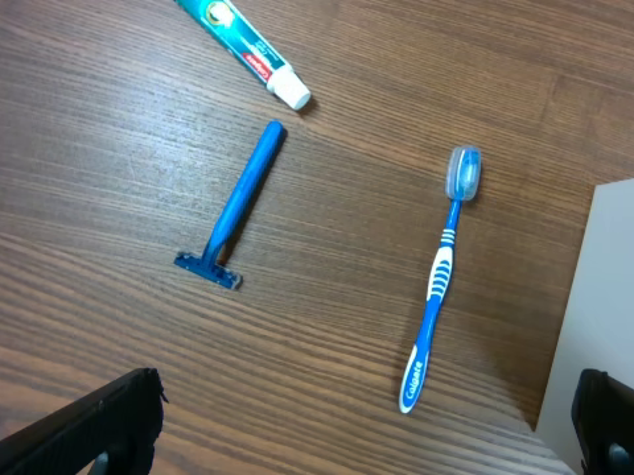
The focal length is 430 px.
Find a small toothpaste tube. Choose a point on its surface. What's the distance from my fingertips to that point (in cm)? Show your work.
Where the fingertips would meet: pixel (365, 390), depth: about 9.5 cm
Small toothpaste tube: pixel (292, 90), depth: about 27.4 cm
Ahead = object depth - fingertip depth = 27.4 - 9.5 = 17.9 cm
Right of the fingertips: about -4.9 cm
Down from the fingertips: about -12.9 cm
Total distance = sqrt(ahead^2 + right^2 + down^2) = sqrt(17.9^2 + (-4.9)^2 + (-12.9)^2) = 22.6 cm
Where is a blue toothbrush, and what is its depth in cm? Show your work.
Location: (465, 162)
Opposite edges: (413, 407), (469, 147)
Span in the image = sqrt((469 - 413)^2 + (407 - 147)^2) = 266 px
True span: about 17.8 cm
Depth = focal length * true span / span in the image = 430 * 17.8 / 266 = 28.8 cm
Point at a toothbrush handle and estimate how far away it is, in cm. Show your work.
Location: (441, 269)
Opposite edges: (405, 411), (452, 228)
Span in the image = sqrt((452 - 405)^2 + (411 - 228)^2) = 189 px
True span: about 12.8 cm
Depth = focal length * true span / span in the image = 430 * 12.8 / 189 = 29.1 cm
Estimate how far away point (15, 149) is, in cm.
27.7
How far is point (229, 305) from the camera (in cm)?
28.7
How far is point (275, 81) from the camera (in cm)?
27.2
